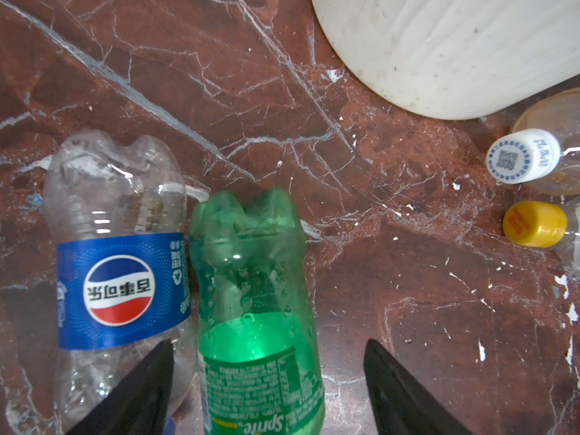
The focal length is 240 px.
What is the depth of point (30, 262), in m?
0.15
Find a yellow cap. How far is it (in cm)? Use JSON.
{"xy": [535, 222], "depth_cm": 16.3}
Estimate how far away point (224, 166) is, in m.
0.17
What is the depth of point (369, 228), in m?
0.18
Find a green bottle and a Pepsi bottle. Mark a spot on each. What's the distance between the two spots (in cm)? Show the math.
Green bottle: pixel (262, 390), depth: about 9.8 cm
Pepsi bottle: pixel (115, 198), depth: about 10.6 cm
Difference in the image plane: about 9.7 cm
Depth difference = 10.6 - 9.8 = 0.8 cm
Distance = sqrt(difference in the image plane^2 + depth difference^2) = sqrt(9.7^2 + 0.8^2) = 9.7 cm
